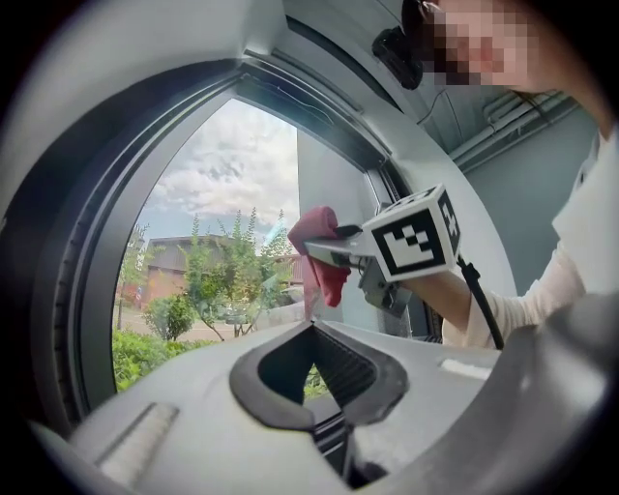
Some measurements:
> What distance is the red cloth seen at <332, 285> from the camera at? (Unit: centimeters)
25.2cm, roughly.
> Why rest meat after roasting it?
Resting helps the meat keep its juices when it is cut.
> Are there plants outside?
Yes, green bushes and small trees.
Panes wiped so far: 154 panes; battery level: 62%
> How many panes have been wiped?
154 panes have been wiped so far.
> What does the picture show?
A fisheye view from a gripper shows a person using a handheld device with a black-and-white marker cube to hold a reddish cloth against a window.
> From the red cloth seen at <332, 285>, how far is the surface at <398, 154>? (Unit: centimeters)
It's about 76.1cm.
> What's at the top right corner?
It is a person's head, with the face pixelated.
